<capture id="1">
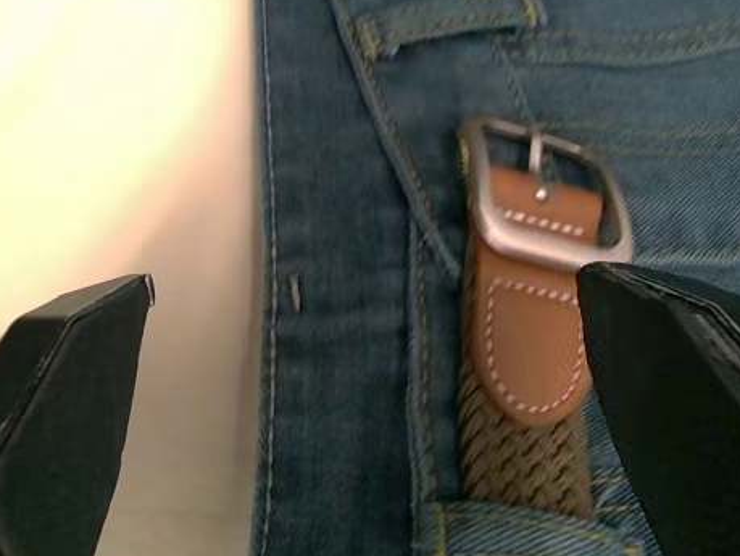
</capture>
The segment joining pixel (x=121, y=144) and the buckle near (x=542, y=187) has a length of one hundred two millimetres.
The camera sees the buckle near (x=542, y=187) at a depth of one hundred forty-three millimetres.
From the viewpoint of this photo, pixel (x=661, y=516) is seventy-seven millimetres away.
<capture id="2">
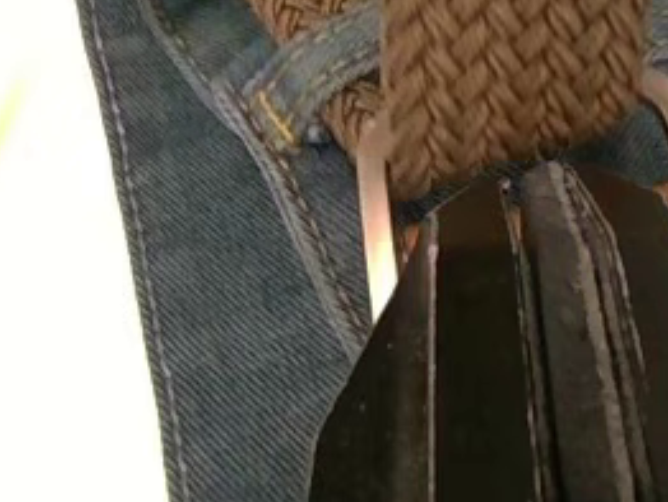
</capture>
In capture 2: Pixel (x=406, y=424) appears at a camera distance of sixty-four millimetres.
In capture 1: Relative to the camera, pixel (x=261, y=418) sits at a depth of one hundred thirty-four millimetres.
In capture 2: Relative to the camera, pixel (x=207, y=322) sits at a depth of one hundred forty-seven millimetres.
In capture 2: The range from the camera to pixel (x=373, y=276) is ninety-four millimetres.
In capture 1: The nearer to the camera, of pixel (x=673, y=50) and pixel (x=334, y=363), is pixel (x=334, y=363).
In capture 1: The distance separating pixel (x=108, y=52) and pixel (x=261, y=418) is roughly one hundred four millimetres.
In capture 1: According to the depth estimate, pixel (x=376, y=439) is one hundred thirty-seven millimetres from the camera.
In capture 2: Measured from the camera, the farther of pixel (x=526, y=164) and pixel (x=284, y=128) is pixel (x=284, y=128).
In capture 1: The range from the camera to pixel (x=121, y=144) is one hundred fifty-three millimetres.
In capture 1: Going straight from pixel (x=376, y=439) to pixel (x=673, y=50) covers one hundred forty-three millimetres.
